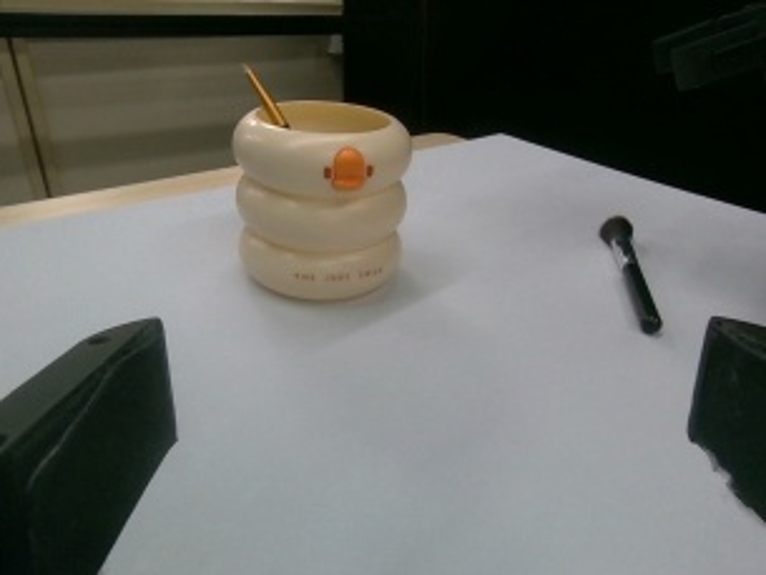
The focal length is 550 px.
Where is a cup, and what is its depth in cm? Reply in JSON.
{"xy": [325, 166], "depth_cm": 27.5}
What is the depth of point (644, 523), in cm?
20.6
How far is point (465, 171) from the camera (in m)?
0.558
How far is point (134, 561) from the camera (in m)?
0.178
